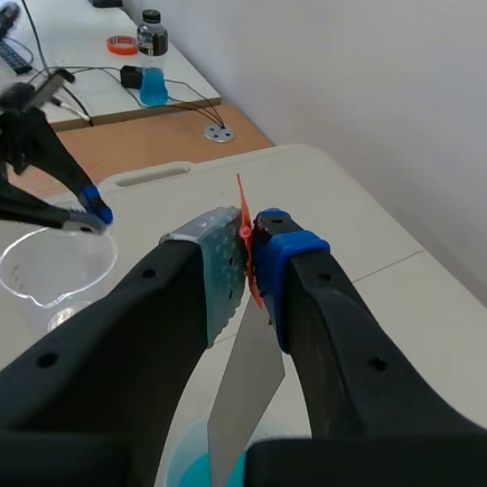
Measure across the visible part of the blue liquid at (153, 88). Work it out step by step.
Real span ≈ 8.9 cm
Opposite edges: (153, 68), (153, 105)
Span in the image = 105 − 68 = 37 px
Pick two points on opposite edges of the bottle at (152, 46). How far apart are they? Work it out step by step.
Real span ≈ 22.7 cm
Opposite edges: (152, 9), (152, 105)
Span in the image = 105 − 9 = 96 px
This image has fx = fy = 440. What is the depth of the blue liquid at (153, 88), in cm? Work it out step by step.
Distance from the camera = focal length × real span / span in the image = 440 × 8.9 / 37 = 105.8 cm
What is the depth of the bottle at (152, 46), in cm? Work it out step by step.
Distance from the camera = focal length × real span / span in the image = 440 × 22.7 / 96 = 104.0 cm
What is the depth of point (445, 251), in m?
0.733
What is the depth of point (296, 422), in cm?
39.6
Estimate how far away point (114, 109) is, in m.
1.055
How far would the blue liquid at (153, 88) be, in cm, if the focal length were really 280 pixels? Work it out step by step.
Distance from the camera = focal length × real span / span in the image = 280 × 8.9 / 37 = 67.4 cm
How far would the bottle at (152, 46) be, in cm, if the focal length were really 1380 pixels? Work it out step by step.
Distance from the camera = focal length × real span / span in the image = 1380 × 22.7 / 96 = 326.3 cm
